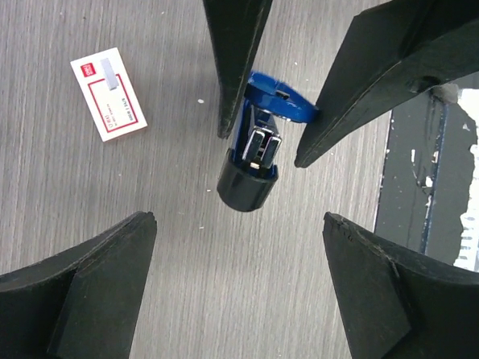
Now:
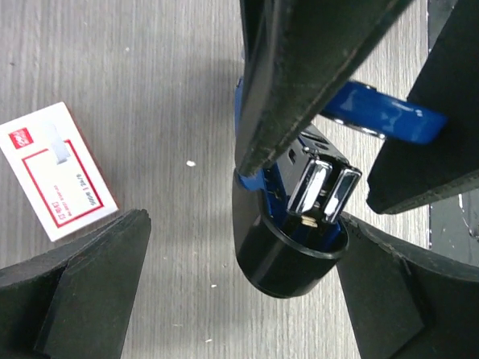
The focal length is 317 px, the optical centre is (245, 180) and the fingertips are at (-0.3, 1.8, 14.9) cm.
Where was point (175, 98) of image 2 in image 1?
[193, 52]
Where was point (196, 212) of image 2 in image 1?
[201, 136]
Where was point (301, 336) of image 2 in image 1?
[269, 237]
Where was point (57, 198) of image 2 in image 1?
[108, 113]
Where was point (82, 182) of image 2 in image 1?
[125, 104]
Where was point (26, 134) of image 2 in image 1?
[92, 67]
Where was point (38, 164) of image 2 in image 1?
[97, 88]
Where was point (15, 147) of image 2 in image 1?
[84, 76]
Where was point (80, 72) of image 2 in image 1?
[129, 27]
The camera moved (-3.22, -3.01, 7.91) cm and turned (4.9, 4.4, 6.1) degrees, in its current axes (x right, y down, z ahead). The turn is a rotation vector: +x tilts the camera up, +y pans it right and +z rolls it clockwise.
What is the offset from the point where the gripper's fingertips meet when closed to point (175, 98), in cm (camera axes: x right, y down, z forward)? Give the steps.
In image 1: (193, 52)
Lens distortion: small
Corrected for the turn = (193, 52) rotated by (-4.9, -4.4, -6.1) degrees = (158, 88)
Parallax in x = 158 - 175 = -17 px
Pixels from centre = 158 - 245 = -87 px
Depth = (focal length · move right - pixels from centre · move ahead) / parallax = (317 · (-3.22) - (-87) · 7.91) / (-17) = (-1020.74 - (-688.17)) / (-17) = -332.57 / (-17) = 19.6 cm
Right of the camera = (x - centre x) · depth / focal length = (175 - 245) · 19.6 / 317 = -4.3 cm
Down from the camera = (y - centre y) · depth / focal length = (98 - 180) · 19.6 / 317 = -5.1 cm
From the fingertips = (right, down, depth) - fingertips = (-4.3, -5.1, 19.6) - (-0.3, 1.8, 14.9) = (-4.0, -6.9, 4.7) cm
If I closed now, would that point be between the fingertips? no
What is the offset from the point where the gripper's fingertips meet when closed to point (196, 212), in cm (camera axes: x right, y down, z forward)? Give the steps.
In image 1: (201, 136)
Lens distortion: small
Corrected for the turn = (201, 136) rotated by (-4.9, -4.4, -6.1) degrees = (173, 169)
Parallax in y = 169 - 212 = -43 px
Pixels from centre = 169 - 180 = -11 px
Depth = (focal length · move down - pixels from centre · move ahead) / parallax = (317 · (-3.01) - (-11) · 7.91) / (-43) = (-954.17 - (-87.01)) / (-43) = -867.16 / (-43) = 20.2 cm
Right of the camera = (x - centre x) · depth / focal length = (196 - 245) · 20.2 / 317 = -3.1 cm
Down from the camera = (y - centre y) · depth / focal length = (212 - 180) · 20.2 / 317 = 2.0 cm
From the fingertips = (right, down, depth) - fingertips = (-3.1, 2.0, 20.2) - (-0.3, 1.8, 14.9) = (-2.8, 0.2, 5.3) cm
If I closed now, would that point be between the fingertips? no
